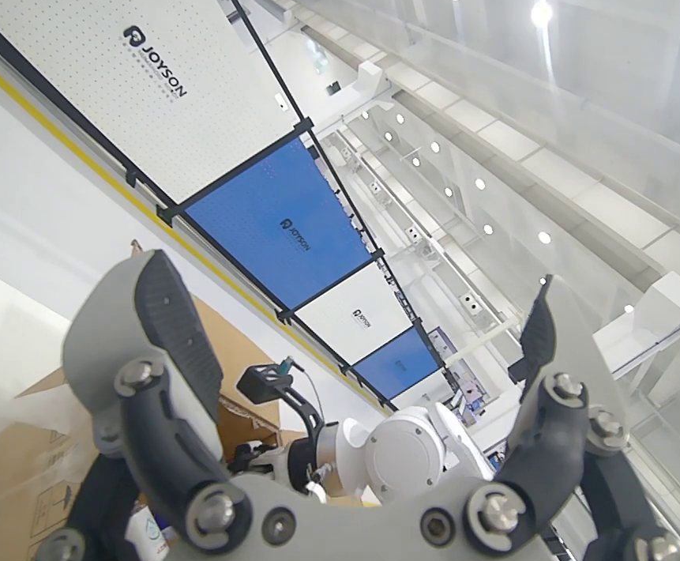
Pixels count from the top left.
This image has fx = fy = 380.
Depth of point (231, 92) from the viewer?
2213 mm
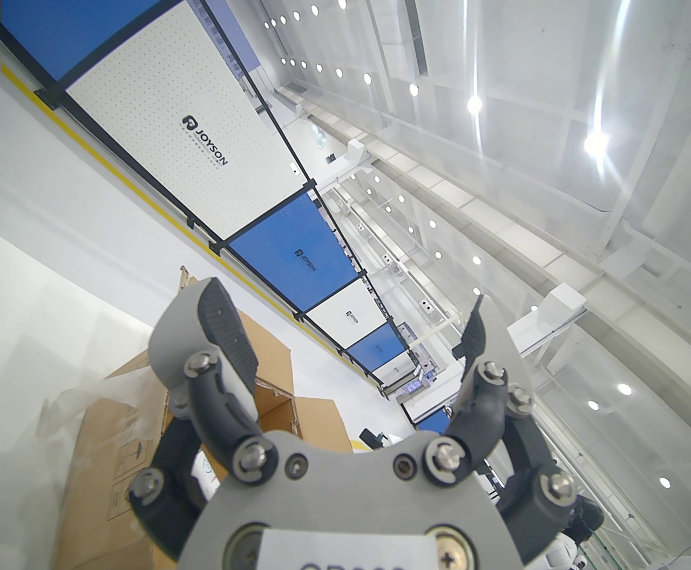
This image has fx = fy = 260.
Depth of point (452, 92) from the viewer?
5877 mm
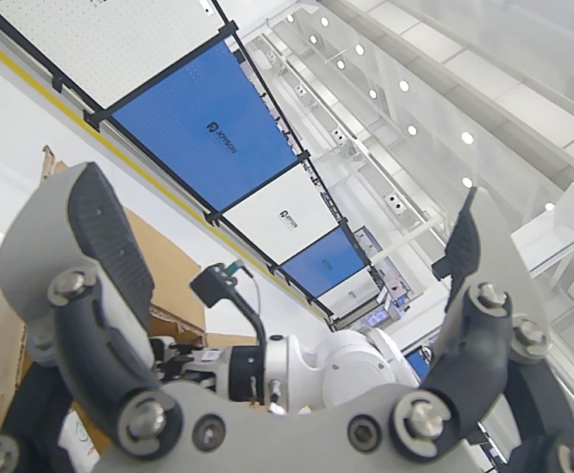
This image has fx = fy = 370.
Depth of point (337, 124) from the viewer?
7739 mm
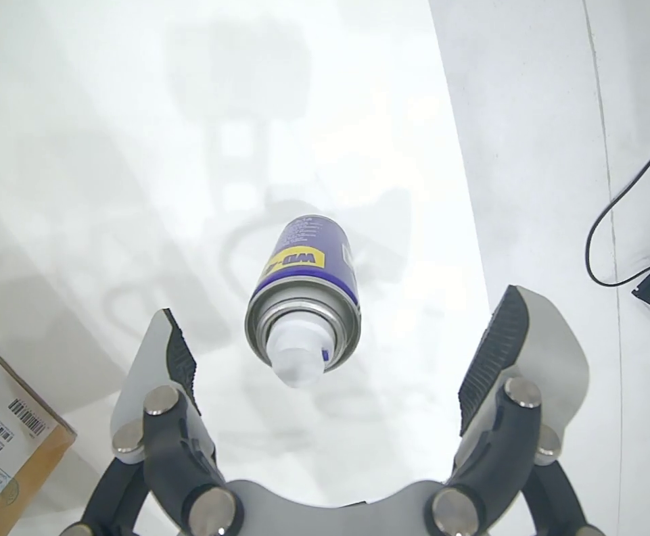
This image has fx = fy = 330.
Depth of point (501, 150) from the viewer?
702 mm
